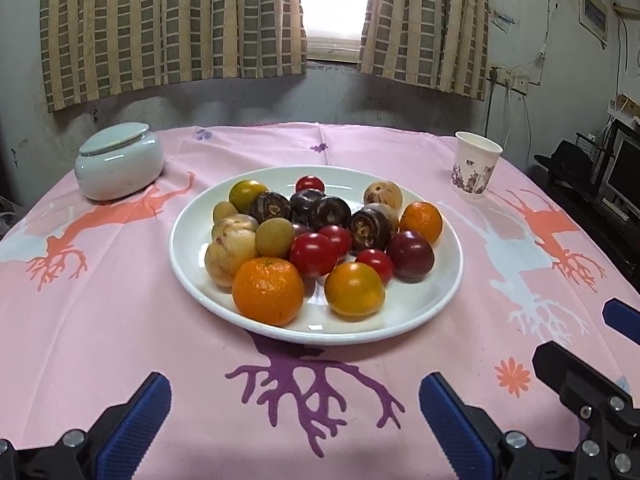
Which is the shorter object by length in real life, the white jar or the yellow tomato seen at (353,286)? The yellow tomato.
quick one: does the yellow tomato seen at (353,286) move right or left to get to the paper cup? Right.
Direction check: does moving the white jar to the white plate seen at (412,304) mean going left or right in the image? Right.
I need the image direction: is the white plate seen at (412,304) up or down from the white jar in this shot? Down.
Measured from the camera, is the white plate seen at (412,304) closer or farther than the paper cup? Closer.
To put the yellow tomato seen at (353,286) at the white jar, which way in the frame must it move? Answer with up or down. Up.
Does moving the yellow tomato seen at (353,286) to where the white jar is mean moving it farther from the camera or closer to the camera? Farther.
Is the white plate seen at (412,304) located up or down from the paper cup, as seen in the picture? Down.
